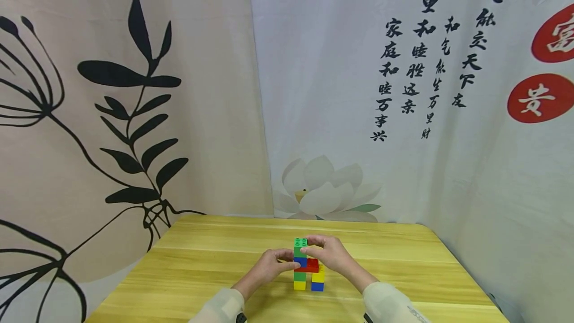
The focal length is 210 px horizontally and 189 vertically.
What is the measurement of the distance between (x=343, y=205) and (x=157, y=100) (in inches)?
29.26

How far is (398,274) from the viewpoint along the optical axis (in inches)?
24.77

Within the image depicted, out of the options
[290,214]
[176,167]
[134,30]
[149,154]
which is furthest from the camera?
[290,214]

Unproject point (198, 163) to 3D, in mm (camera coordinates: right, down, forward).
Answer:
(-325, 5, 757)

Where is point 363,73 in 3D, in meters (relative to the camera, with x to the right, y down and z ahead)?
(0.204, -0.278, 0.608)

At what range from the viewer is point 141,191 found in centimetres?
64.7

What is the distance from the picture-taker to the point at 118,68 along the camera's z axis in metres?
0.560

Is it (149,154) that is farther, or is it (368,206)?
(368,206)

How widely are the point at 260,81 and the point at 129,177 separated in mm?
471

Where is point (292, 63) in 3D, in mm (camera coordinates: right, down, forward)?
(6, -304, 599)

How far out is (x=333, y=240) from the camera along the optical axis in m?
0.495

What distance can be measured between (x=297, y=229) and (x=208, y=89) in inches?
23.78

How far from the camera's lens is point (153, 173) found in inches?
27.49

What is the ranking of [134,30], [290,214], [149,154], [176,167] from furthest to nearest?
[290,214], [176,167], [149,154], [134,30]

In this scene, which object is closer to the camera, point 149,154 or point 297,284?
point 297,284

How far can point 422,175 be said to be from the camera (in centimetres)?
75.5

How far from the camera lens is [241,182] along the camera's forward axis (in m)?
0.789

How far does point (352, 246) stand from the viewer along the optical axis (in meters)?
0.732

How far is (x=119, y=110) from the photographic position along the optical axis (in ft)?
1.951

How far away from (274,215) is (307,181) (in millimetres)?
214

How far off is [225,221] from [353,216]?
1.653 feet

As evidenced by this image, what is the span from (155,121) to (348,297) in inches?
31.00

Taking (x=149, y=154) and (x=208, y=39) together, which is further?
(x=149, y=154)
